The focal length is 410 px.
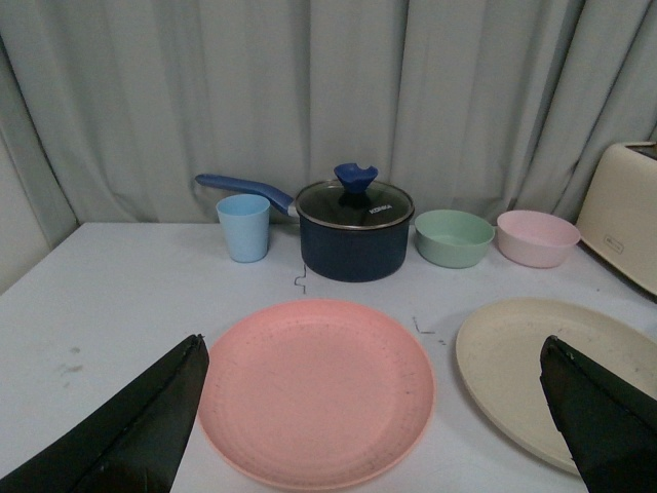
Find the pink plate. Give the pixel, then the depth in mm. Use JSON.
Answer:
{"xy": [317, 390], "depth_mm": 408}

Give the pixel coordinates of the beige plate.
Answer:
(535,365)

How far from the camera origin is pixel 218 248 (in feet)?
2.12

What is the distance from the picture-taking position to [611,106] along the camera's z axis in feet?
1.92

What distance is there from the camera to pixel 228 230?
0.58m

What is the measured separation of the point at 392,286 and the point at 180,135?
380mm

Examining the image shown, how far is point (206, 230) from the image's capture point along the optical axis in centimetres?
69.4

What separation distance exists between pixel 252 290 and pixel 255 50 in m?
0.32

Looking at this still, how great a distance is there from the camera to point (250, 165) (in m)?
0.63

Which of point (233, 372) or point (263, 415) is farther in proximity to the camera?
point (233, 372)

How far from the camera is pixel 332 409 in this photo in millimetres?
388

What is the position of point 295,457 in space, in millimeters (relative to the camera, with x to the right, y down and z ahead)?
(-28, 174, 345)

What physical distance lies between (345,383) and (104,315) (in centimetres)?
31.8

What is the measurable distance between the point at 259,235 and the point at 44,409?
1.046 ft

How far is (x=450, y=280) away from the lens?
58.2 cm

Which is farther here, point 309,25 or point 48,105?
point 48,105

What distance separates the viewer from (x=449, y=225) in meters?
0.67

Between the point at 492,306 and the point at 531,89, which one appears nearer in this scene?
the point at 492,306

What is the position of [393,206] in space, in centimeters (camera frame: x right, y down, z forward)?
(8.9, -6.2, 55.8)
